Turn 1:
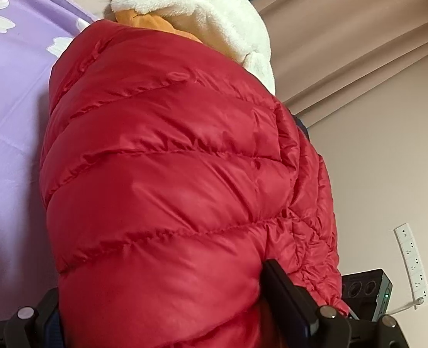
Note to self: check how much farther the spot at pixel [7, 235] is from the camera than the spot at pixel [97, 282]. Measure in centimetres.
4.7 cm
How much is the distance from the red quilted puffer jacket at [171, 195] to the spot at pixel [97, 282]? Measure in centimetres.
4.1 cm
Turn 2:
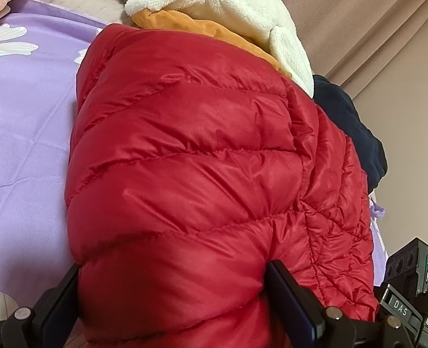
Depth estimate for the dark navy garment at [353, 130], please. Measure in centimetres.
55.3 cm
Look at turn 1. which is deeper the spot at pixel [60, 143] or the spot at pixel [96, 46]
The spot at pixel [96, 46]
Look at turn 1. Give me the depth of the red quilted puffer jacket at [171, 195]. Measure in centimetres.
8.2 cm
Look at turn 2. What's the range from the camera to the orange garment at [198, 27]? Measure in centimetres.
34.3 cm
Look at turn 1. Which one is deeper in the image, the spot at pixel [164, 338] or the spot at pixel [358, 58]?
The spot at pixel [358, 58]
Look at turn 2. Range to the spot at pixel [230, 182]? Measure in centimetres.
9.2 cm
